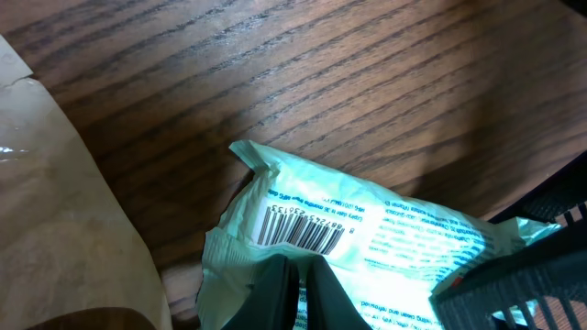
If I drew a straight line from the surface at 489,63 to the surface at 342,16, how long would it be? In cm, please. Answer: Approx. 6.7 cm.
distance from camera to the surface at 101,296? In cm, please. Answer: Approx. 8.0 cm.
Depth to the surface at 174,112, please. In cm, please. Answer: Approx. 8.7 cm.
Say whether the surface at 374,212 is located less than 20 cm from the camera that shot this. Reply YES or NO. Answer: YES.
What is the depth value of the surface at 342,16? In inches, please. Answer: Approx. 3.8 in.
